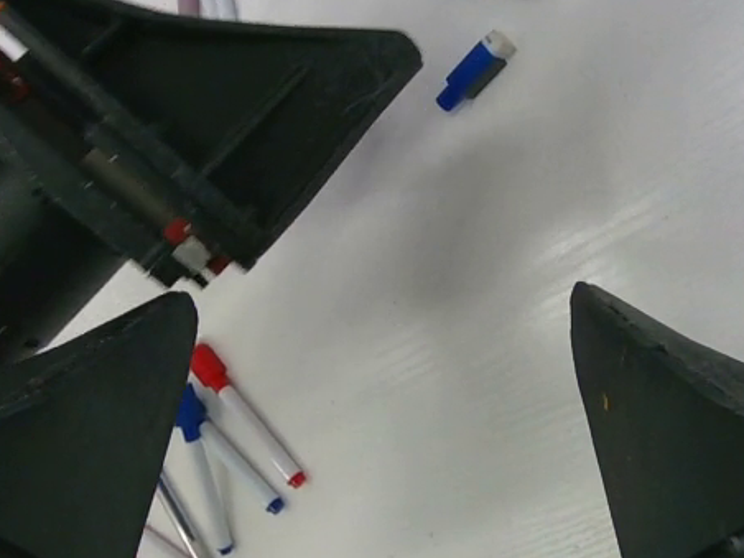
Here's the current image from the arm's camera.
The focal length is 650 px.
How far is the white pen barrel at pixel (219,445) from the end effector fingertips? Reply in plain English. Straight-line range from the fingertips to the white pen barrel at pixel (219,445): 27.9 centimetres.
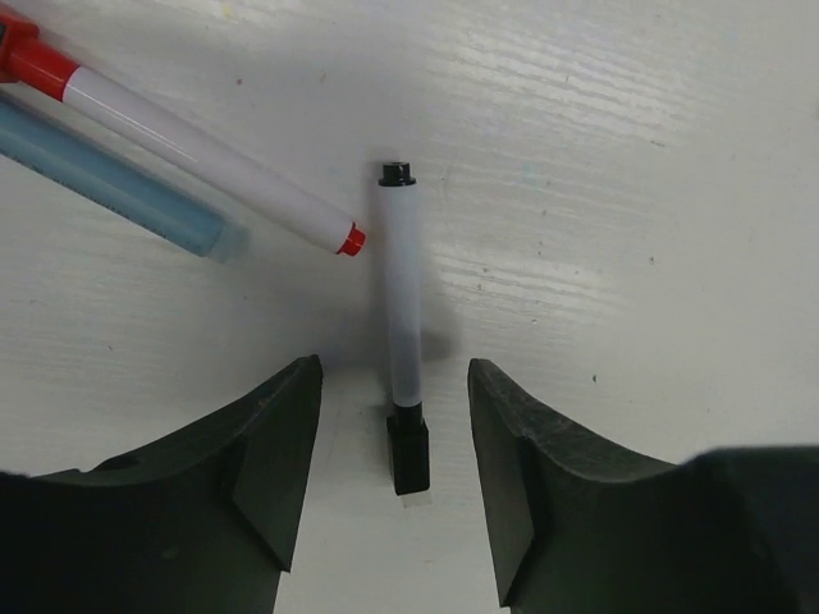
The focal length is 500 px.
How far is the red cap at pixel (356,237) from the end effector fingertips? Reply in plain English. Straight-line range from the fingertips to the red cap at pixel (356,237): 4.2 centimetres.
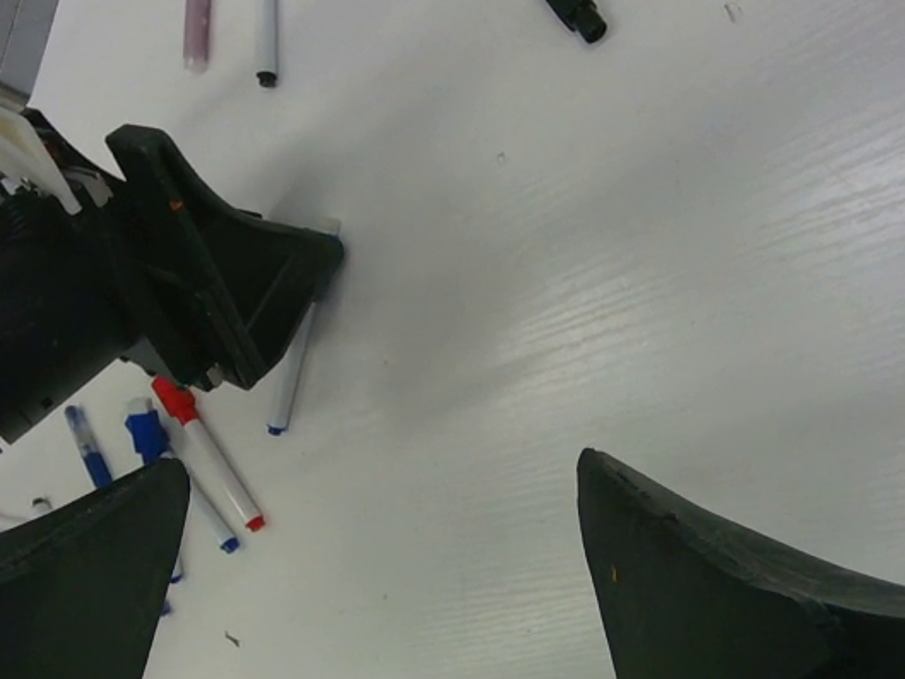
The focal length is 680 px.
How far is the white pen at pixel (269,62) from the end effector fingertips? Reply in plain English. Straight-line range from the fingertips to the white pen at pixel (269,62): 25.6 centimetres.
